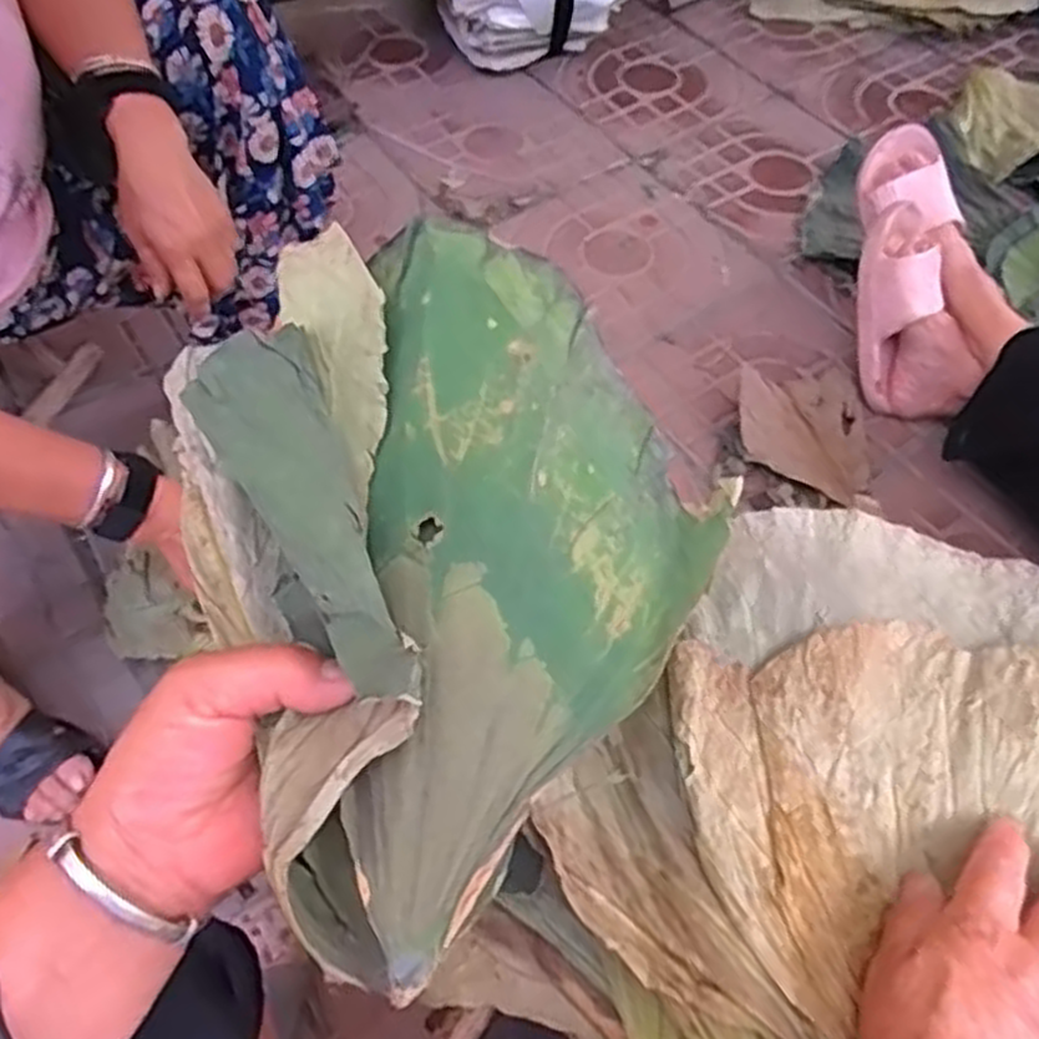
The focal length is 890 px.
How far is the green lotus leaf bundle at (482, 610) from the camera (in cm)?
32.9
